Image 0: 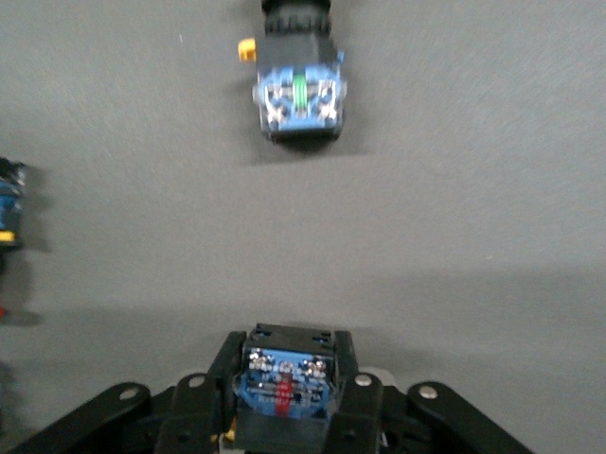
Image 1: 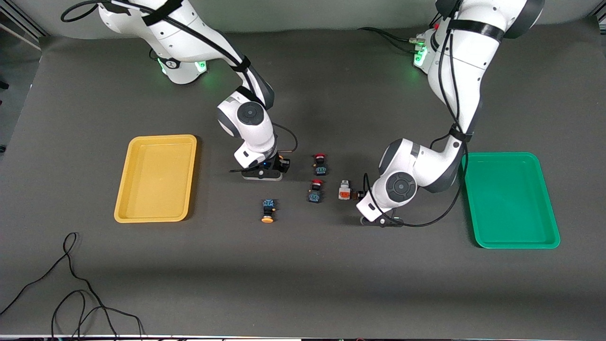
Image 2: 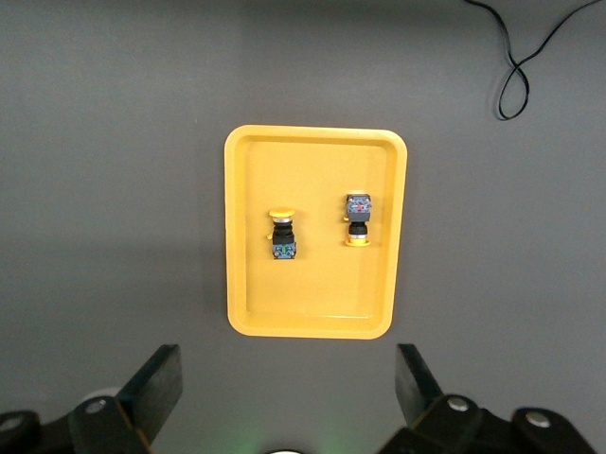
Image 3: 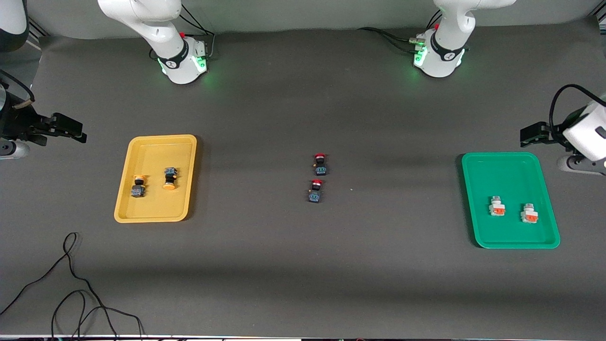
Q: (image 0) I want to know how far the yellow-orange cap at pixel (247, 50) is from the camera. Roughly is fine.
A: Maybe 15cm.
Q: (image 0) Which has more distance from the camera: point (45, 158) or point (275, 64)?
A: Point (45, 158).
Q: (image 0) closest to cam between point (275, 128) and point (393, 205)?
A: Point (275, 128) is closest.
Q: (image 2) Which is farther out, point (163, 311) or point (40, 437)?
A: The farther one is point (163, 311).
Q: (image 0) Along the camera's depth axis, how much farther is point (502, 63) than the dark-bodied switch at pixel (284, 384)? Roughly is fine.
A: Roughly 3cm farther from the camera.
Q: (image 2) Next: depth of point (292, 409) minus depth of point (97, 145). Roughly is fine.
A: The gap is 11cm.
